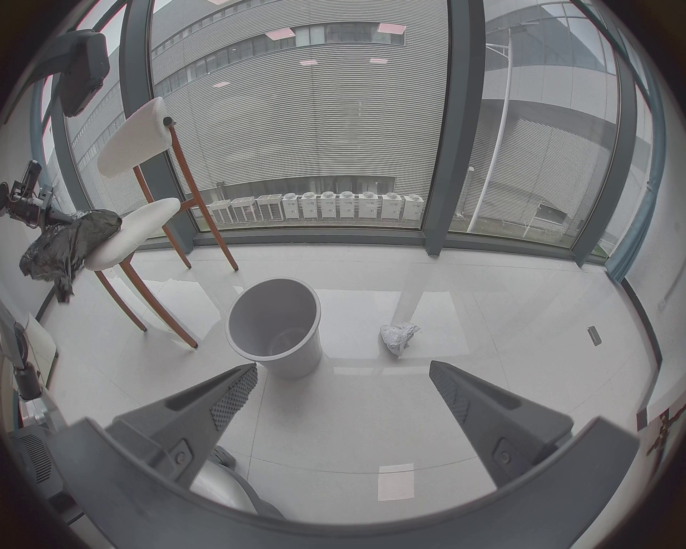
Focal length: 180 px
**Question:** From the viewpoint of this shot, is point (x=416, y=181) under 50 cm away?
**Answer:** Nope

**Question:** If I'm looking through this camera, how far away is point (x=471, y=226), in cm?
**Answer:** It's about 92.7 cm away.

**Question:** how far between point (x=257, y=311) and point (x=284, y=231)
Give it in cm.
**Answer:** 60.6 cm

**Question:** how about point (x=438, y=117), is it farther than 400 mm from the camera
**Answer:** Yep

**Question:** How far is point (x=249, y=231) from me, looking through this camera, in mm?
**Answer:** 1009 mm from the camera.

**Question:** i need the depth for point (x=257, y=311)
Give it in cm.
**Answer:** 49.6 cm or so.

